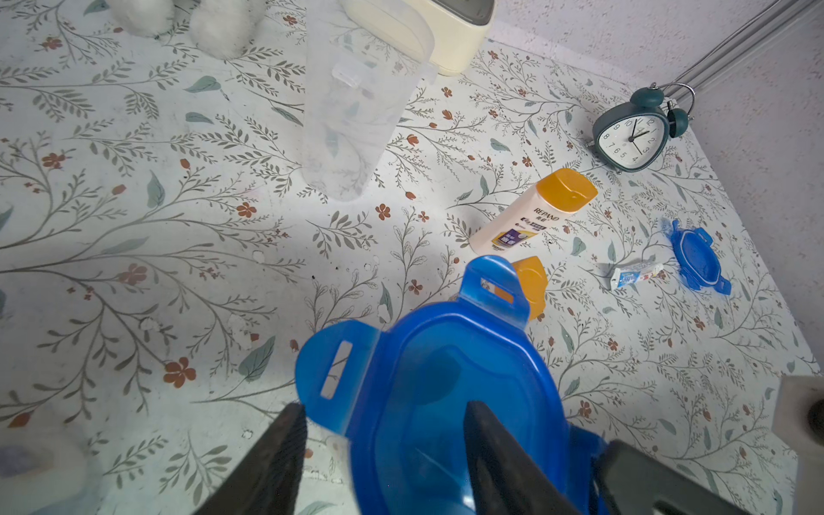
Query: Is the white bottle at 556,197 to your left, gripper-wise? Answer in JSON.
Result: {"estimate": false}
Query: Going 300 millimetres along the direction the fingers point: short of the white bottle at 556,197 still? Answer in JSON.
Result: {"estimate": false}
